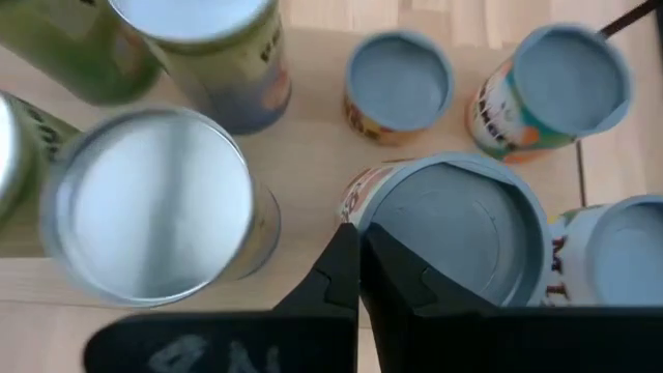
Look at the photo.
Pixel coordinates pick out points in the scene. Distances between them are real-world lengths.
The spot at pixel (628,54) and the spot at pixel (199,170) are thirty-eight centimetres apart.
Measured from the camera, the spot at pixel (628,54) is thirty centimetres away.
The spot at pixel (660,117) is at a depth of twenty-eight centimetres.
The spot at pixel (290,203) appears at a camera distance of twenty-one centimetres.
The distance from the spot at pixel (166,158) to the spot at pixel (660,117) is thirty-eight centimetres.
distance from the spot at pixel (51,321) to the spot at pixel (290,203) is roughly nineteen centimetres
